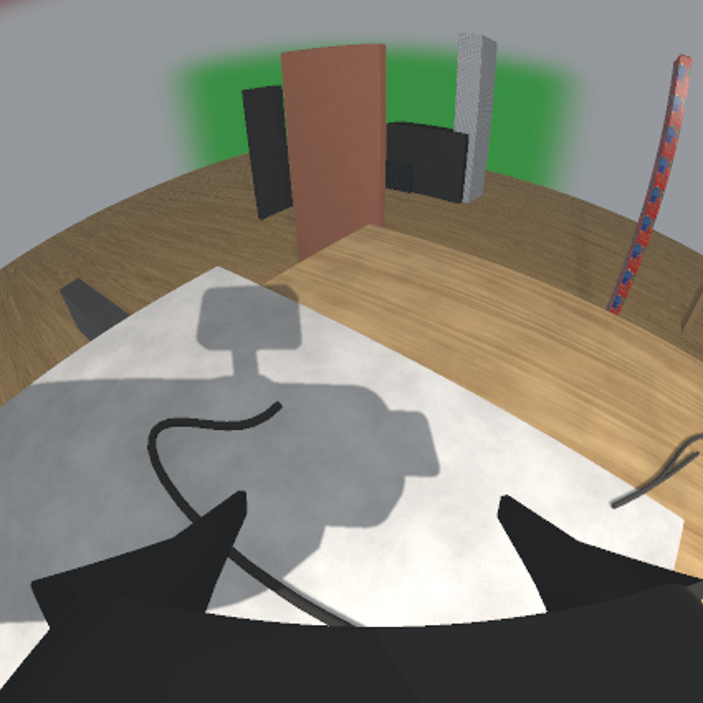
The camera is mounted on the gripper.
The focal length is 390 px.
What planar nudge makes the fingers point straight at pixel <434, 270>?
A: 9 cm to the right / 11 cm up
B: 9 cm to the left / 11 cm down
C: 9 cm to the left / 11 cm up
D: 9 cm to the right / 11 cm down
A: 9 cm to the right / 11 cm up
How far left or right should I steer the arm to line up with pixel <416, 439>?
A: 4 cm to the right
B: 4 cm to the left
A: 4 cm to the right
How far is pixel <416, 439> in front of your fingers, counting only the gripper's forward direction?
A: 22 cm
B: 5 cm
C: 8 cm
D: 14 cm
D: 14 cm
